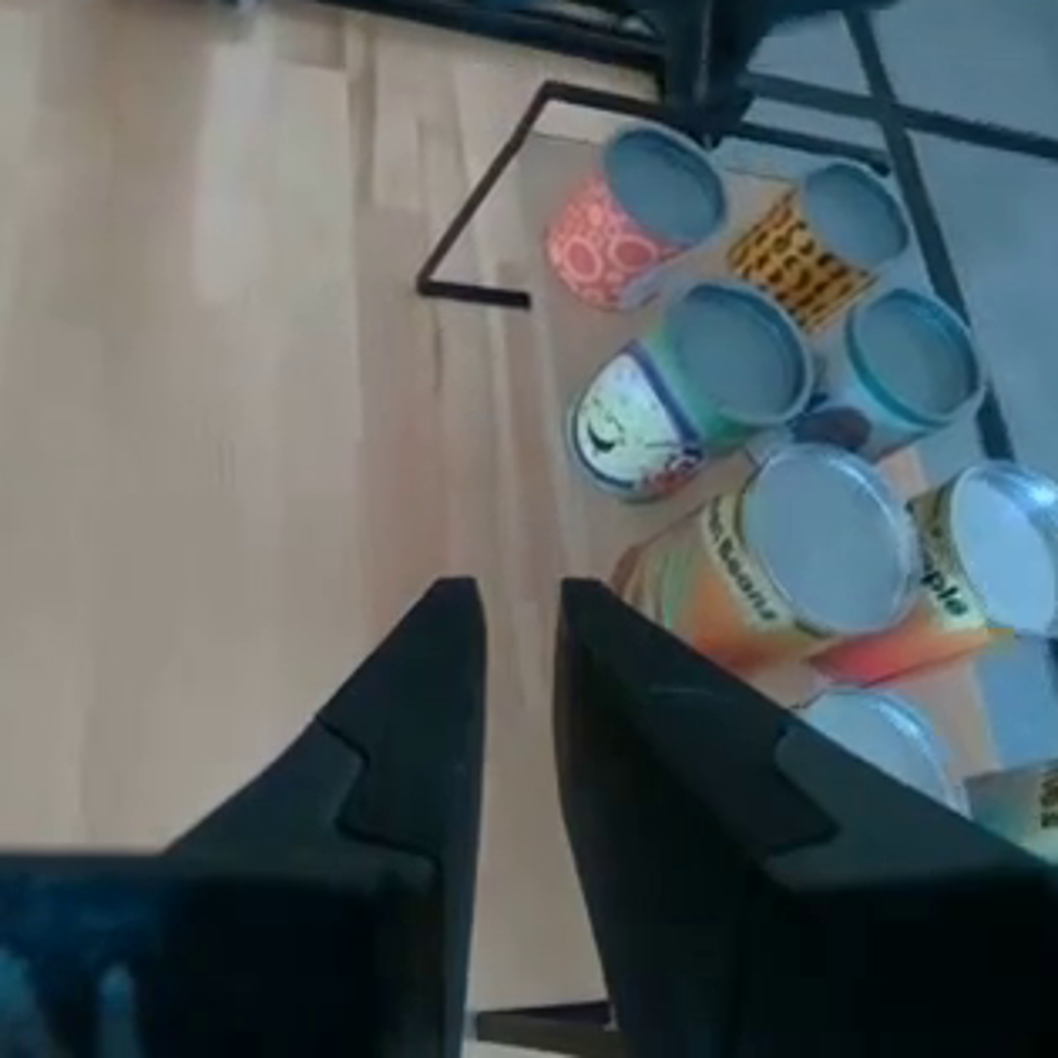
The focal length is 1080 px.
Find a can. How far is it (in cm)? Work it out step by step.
Position in the image: (780, 572)
Endpoints: (723, 495), (823, 646)
Apparent span = √((823 - 723)² + (646 - 495)²) = 181 px
Actual span ≈ 6.0 cm
Depth = focal length × actual span / apparent span = 1080 × 6.0 / 181 = 35.8 cm
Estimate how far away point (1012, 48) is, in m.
2.751
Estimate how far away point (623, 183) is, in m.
0.465
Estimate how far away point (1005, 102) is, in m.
2.639
